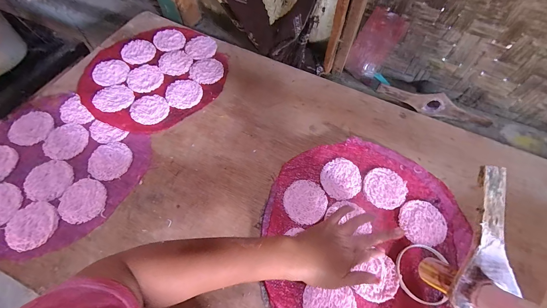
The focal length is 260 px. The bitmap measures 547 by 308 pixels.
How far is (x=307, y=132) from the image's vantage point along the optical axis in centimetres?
57.5

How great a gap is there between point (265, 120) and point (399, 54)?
424mm

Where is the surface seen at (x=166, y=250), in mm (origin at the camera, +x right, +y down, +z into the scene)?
(-134, 121, 321)

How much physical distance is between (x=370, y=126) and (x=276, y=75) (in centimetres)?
26.4

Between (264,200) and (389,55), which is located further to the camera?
(389,55)

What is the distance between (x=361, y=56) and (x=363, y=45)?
0.030 metres

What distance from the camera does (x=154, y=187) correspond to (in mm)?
497

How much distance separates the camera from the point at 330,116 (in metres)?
0.596

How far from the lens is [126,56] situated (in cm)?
65.1

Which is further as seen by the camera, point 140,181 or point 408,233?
point 140,181

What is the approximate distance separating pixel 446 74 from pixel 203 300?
30.32 inches

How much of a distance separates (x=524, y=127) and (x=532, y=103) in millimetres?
63

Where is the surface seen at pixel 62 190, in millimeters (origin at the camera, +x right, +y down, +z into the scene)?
(-399, 70, 484)

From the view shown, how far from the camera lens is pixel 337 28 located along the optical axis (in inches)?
23.71

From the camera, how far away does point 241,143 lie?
55.5 cm

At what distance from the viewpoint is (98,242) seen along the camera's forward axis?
0.449 metres

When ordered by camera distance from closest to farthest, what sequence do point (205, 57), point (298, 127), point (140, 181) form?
point (140, 181), point (298, 127), point (205, 57)

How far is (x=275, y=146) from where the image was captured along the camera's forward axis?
0.558m

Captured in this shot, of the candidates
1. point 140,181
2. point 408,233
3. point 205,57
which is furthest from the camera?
point 205,57

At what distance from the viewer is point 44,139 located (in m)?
0.528

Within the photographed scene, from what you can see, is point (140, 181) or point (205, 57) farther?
point (205, 57)

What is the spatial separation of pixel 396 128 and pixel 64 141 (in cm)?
71.0

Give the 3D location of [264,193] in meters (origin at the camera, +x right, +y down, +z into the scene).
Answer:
(-0.019, 0.078, 0.507)
